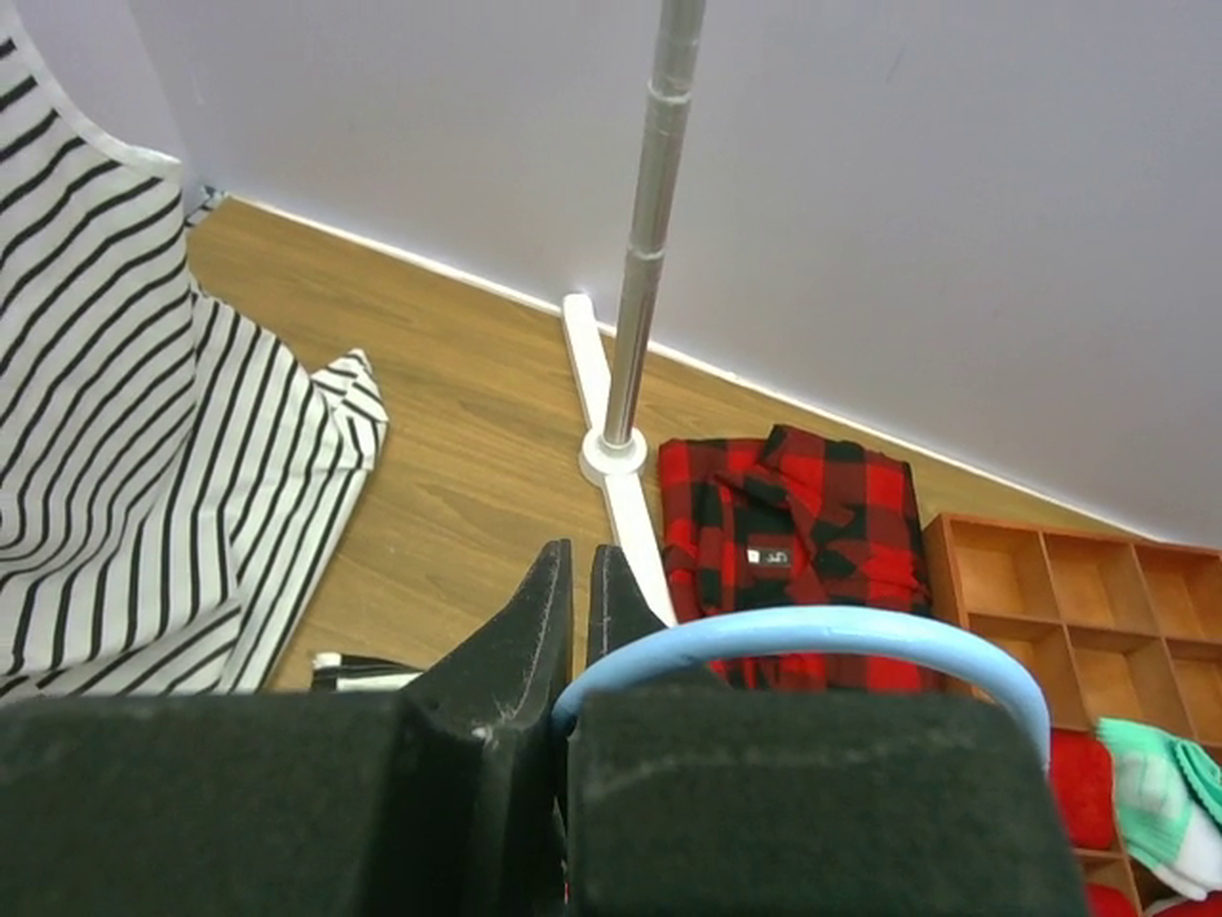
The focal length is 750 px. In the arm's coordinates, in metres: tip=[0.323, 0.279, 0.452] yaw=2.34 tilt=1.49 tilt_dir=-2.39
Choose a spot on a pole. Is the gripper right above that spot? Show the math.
Pole: at (676, 46)
Going straight down, the gripper lands at: (537, 860)
Error right in the picture ≈ 0.042 m
Error up in the picture ≈ 0.291 m
Picture right, in the arm's axes = (cos(yaw), sin(yaw)) = (cos(2.34), sin(2.34)) = (-0.696, 0.718)
Picture up, in the arm's axes = (-sin(yaw), cos(yaw)) = (-0.718, -0.696)
Move = error right × picture right + error up × picture up = 0.042 × (-0.696, 0.718) + 0.291 × (-0.718, -0.696) = (-0.238, -0.172) m
New position = tip + move = (0.323, 0.279) + (-0.238, -0.172) = (0.085, 0.107) m
Distance to move = √((-0.238)² + (-0.172)²) = 0.294 m
Lined up (within 0.02 m)? 0.294 ≥ 0.02, so no
